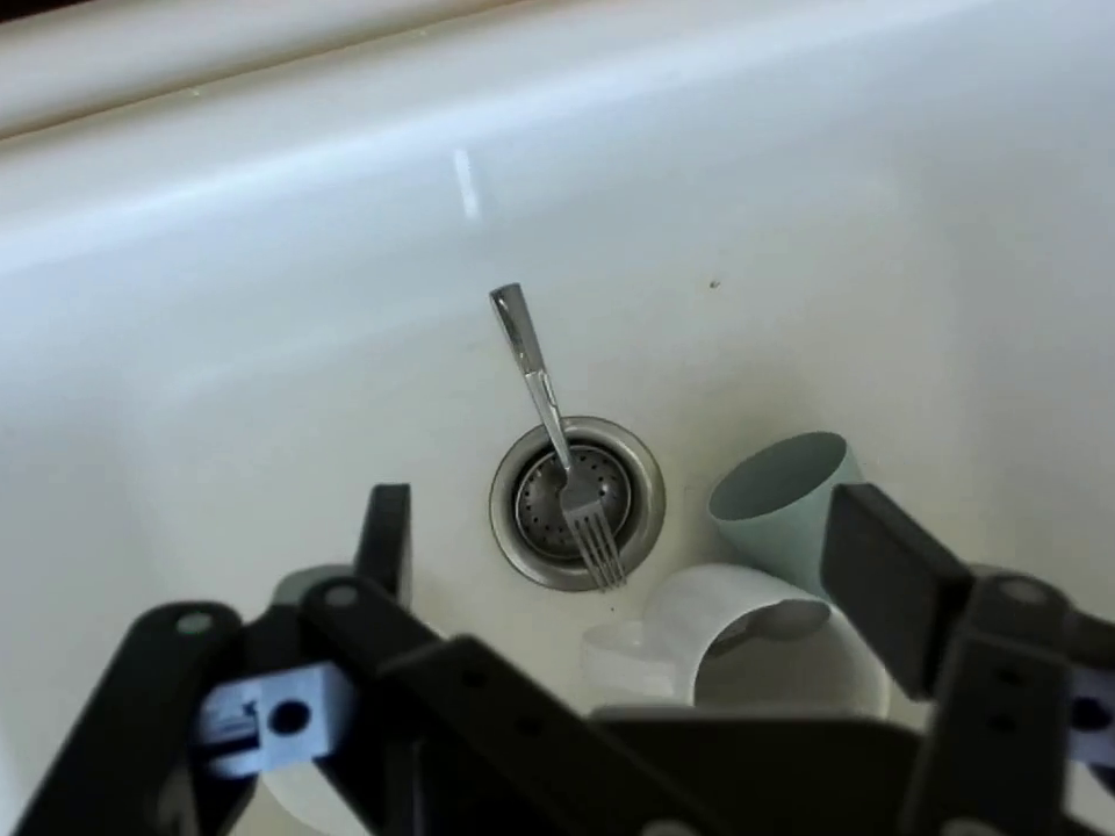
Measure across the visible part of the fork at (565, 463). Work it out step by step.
Real size ~ 20.7 cm
Endpoints: (502, 287), (611, 589)
Apparent size = sqrt((611 - 502)**2 + (589 - 287)**2) = 321 px
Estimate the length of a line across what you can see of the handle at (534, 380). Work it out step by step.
Real size ~ 12.5 cm
Endpoints: (503, 286), (565, 473)
Apparent size = sqrt((565 - 503)**2 + (473 - 286)**2) = 197 px
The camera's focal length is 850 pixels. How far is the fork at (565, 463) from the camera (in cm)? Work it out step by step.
Depth = focal length * real size / apparent size = 850 * 20.7 / 321 = 54.8 cm
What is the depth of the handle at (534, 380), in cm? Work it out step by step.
Depth = focal length * real size / apparent size = 850 * 12.5 / 197 = 53.9 cm
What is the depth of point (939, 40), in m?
0.382
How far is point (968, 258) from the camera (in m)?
0.527
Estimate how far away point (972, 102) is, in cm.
47.1
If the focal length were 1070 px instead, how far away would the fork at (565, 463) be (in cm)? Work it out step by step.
Depth = focal length * real size / apparent size = 1070 * 20.7 / 321 = 69.0 cm
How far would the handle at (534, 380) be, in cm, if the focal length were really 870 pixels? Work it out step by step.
Depth = focal length * real size / apparent size = 870 * 12.5 / 197 = 55.2 cm
